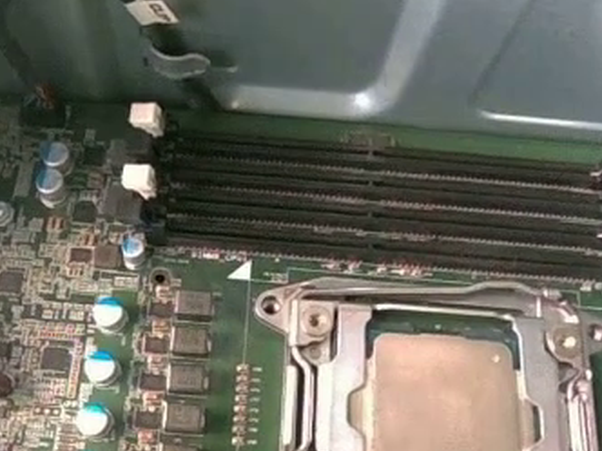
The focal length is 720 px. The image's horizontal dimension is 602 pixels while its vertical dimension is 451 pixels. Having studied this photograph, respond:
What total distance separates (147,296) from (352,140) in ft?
0.263

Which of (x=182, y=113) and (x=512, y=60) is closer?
(x=512, y=60)

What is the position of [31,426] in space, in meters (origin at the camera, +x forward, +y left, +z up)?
(0.186, 0.072, -0.054)

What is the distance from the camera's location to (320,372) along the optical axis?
0.639 ft

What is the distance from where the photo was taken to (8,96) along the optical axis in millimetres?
221

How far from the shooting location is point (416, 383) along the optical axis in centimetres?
19.4

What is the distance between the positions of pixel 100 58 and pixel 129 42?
1.2cm

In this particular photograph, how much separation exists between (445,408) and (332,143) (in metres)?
0.085

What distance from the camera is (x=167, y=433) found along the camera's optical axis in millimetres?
188

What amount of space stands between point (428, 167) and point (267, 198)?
51 millimetres

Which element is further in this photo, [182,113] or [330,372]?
[182,113]

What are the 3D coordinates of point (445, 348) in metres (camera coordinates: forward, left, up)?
(0.199, -0.039, -0.033)

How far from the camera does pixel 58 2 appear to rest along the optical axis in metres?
0.183

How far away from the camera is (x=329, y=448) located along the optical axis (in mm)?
187

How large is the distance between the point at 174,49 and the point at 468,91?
0.087 metres

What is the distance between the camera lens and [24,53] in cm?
19.6

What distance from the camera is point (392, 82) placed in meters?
0.219

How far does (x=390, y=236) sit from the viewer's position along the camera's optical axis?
21.8cm

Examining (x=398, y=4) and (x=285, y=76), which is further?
(x=285, y=76)

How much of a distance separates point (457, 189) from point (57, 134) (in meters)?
0.125

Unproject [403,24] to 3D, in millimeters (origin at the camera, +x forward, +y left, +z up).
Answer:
(195, -27, 54)
